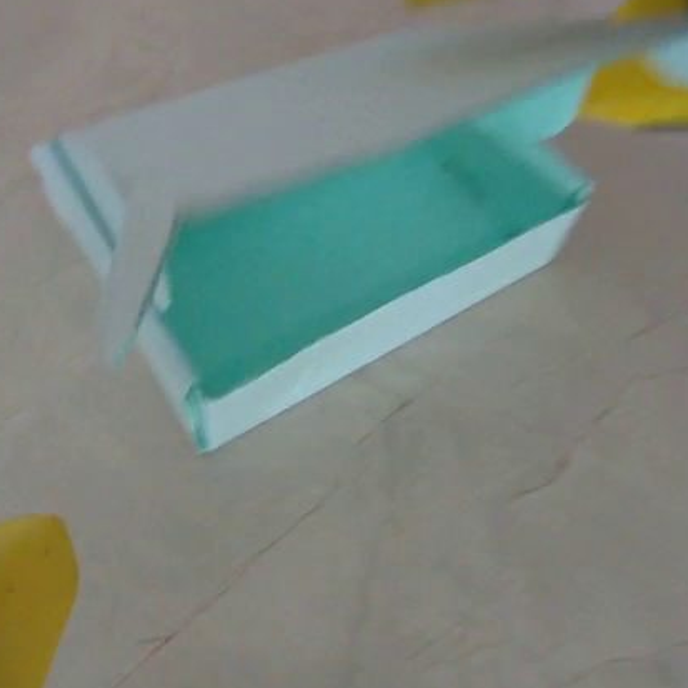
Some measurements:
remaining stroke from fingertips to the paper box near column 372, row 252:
6.4 in.
